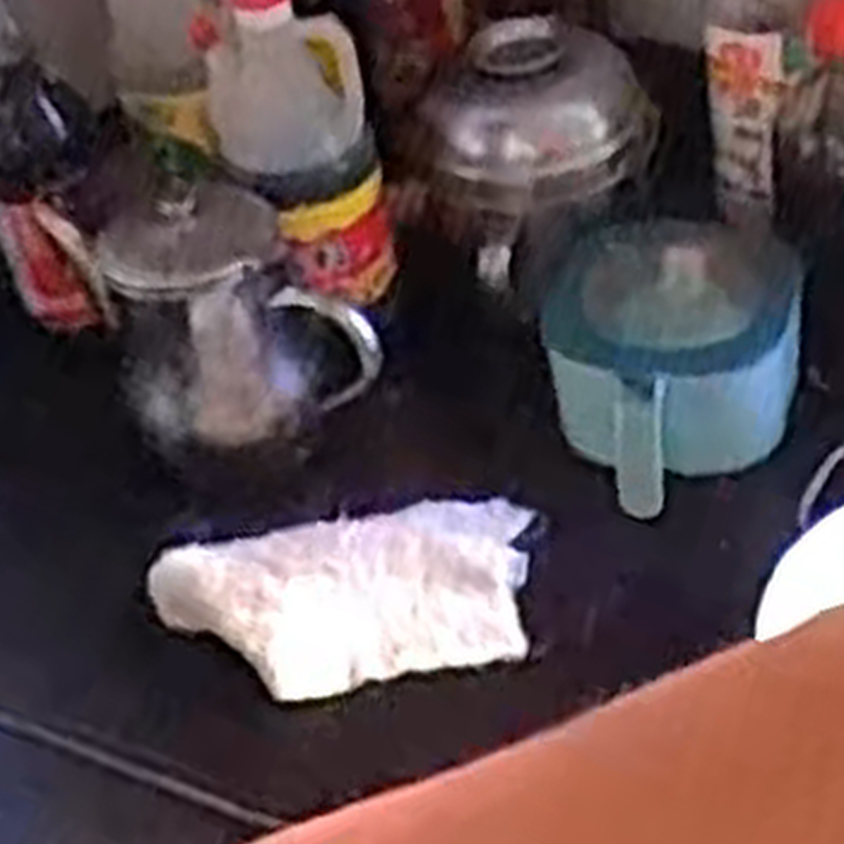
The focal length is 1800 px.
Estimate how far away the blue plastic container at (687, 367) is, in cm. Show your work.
Edges: (651, 216), (651, 519)
True span ≈ 15.8 cm
Span in pixels = 519 - 216 = 303 px
Depth = focal length × true span / span in pixels = 1800 × 15.8 / 303 = 93.9 cm
